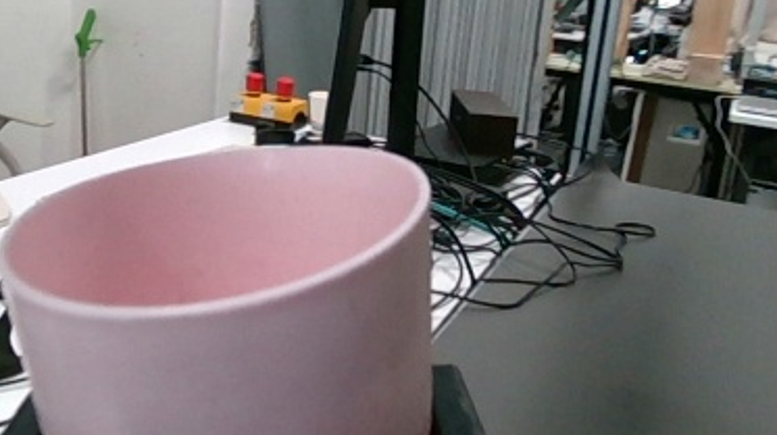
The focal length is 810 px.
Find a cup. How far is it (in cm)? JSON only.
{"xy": [219, 311], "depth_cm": 9.7}
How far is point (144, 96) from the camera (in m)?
2.642
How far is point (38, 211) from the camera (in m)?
0.133
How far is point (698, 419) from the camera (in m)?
0.688
